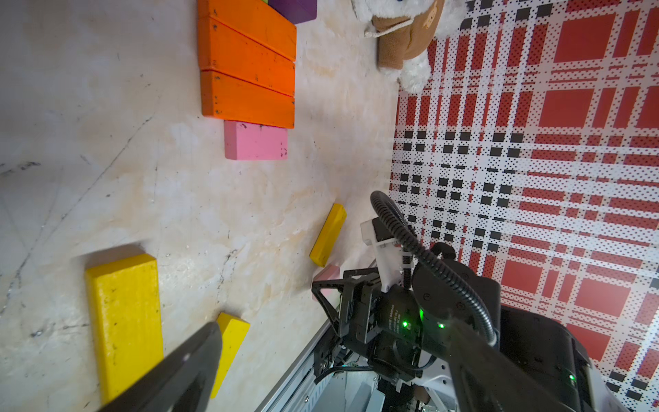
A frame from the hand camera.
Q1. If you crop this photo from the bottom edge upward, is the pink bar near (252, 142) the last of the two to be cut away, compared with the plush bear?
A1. no

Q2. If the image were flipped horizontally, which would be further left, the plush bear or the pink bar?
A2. the plush bear

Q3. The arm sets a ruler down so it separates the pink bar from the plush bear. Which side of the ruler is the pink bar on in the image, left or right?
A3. left

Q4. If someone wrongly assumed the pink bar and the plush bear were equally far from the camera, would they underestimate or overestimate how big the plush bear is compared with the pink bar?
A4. underestimate

